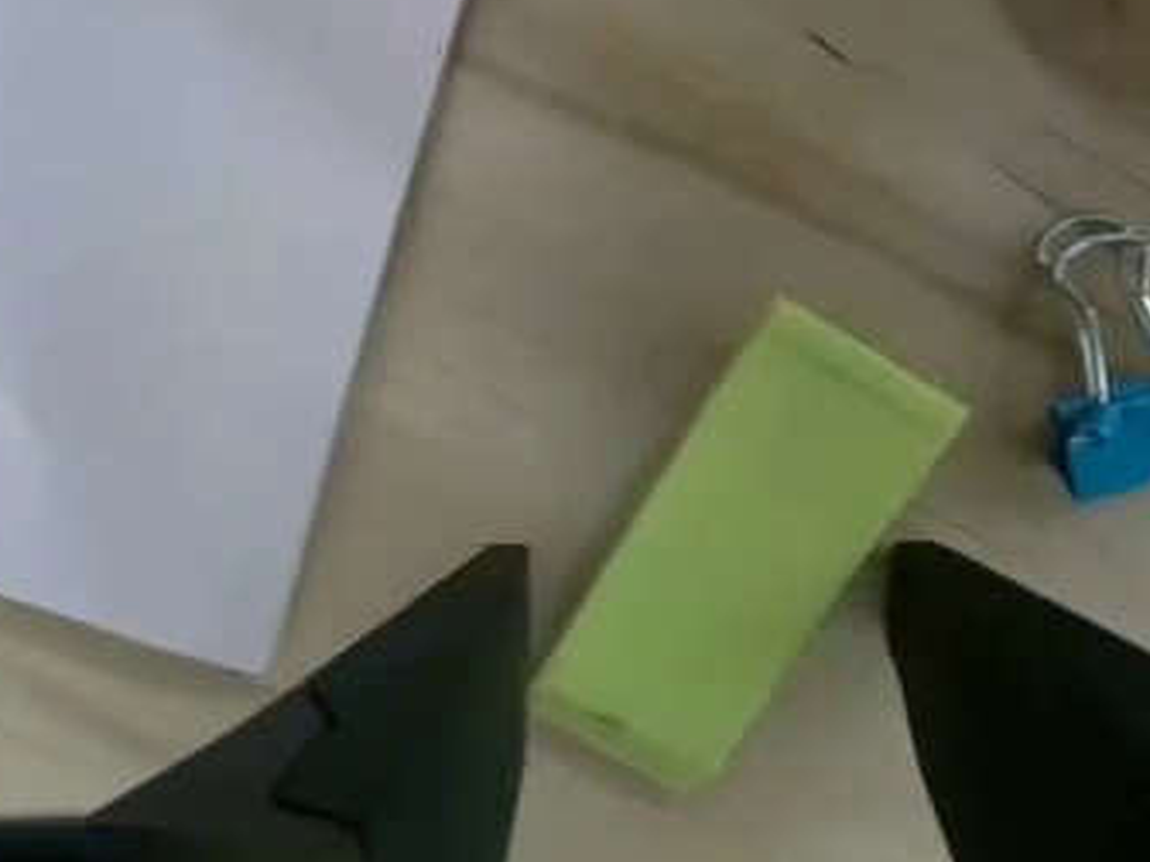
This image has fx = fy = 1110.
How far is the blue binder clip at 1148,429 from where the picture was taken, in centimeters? It's 9.8 centimeters away.
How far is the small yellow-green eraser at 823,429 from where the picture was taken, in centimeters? It's 9.9 centimeters away.
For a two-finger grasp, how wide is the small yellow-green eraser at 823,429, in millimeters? Around 20 millimeters across.
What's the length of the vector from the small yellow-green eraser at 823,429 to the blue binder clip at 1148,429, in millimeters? It's about 29 millimeters.
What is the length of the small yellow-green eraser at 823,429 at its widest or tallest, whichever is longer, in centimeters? It comes to about 4.6 centimeters.
